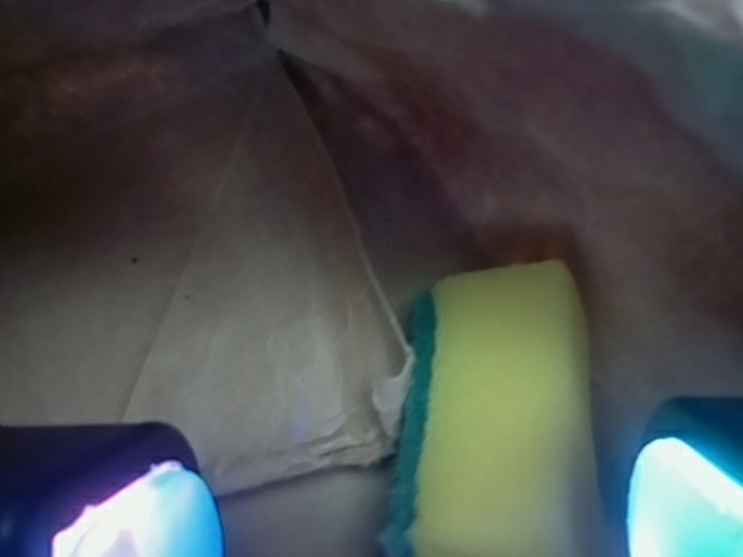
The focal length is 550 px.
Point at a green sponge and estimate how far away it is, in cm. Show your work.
Position in the image: (495, 431)
Endpoints: (400, 435), (592, 448)
Size in pixels = √((592 - 400)² + (448 - 435)²) = 192 px
Actual size ≈ 3.1 cm
Distance = focal length × actual size / size in pixels = 550 × 3.1 / 192 = 8.9 cm
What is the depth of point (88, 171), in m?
0.122
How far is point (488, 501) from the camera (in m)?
0.080
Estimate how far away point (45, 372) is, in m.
0.109
